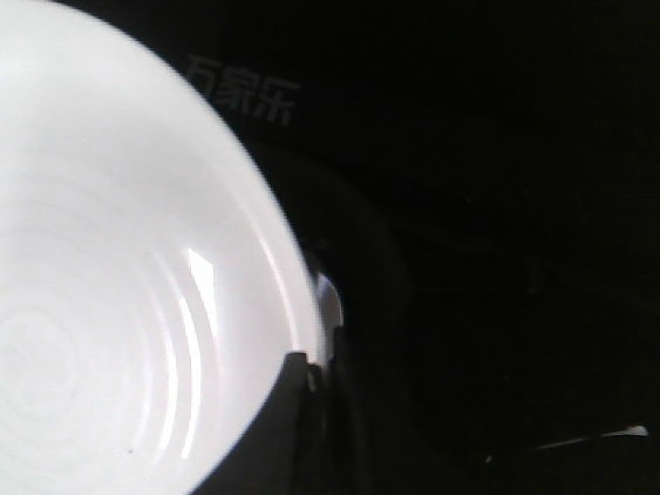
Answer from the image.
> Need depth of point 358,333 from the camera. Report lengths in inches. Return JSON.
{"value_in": 7.4}
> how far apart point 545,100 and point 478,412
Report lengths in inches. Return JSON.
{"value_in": 3.8}
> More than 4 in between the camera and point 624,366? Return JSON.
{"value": true}
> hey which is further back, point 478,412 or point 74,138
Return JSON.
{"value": "point 478,412"}
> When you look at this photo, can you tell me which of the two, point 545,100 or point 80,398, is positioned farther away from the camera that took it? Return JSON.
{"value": "point 545,100"}
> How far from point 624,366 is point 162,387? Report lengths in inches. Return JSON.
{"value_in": 5.1}
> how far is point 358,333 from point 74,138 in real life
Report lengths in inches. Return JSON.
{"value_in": 4.1}
